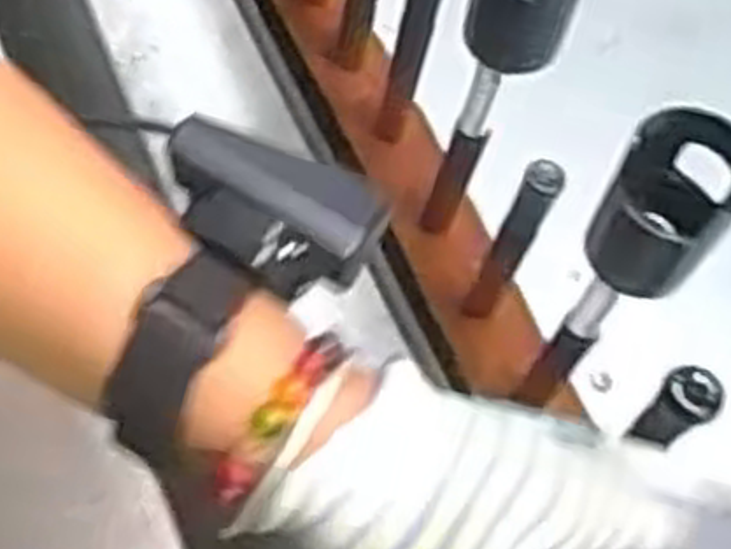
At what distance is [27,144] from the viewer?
37.7cm

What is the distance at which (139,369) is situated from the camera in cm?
36.9

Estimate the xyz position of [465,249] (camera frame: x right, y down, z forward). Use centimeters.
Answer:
(5.0, -1.4, 68.3)

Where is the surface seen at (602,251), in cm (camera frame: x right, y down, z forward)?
(8.4, -1.0, 48.4)

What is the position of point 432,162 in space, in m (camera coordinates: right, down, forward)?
(0.035, -0.062, 0.712)

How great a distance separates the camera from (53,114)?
392 millimetres

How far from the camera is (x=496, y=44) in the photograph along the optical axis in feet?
1.718

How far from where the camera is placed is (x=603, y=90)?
2.572 feet

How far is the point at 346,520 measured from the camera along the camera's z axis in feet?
1.173

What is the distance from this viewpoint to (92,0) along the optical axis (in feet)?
2.519

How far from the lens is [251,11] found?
754 millimetres

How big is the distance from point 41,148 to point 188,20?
1.288 ft

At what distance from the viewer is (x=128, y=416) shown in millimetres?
372
